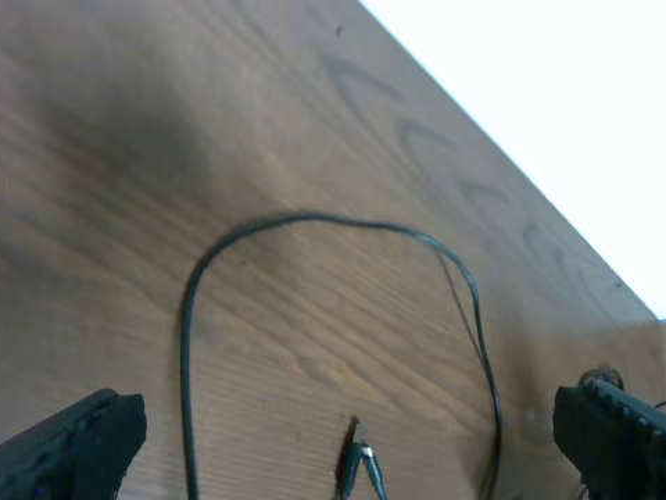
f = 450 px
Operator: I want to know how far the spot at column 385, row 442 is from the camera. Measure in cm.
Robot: 33.1 centimeters
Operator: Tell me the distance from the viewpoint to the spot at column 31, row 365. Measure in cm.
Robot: 20.3 centimeters
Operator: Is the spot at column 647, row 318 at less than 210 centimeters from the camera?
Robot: Yes
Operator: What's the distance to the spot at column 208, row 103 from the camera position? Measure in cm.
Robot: 29.4 centimeters
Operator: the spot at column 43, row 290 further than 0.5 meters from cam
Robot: No
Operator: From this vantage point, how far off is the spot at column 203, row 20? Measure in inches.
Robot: 12.0 inches
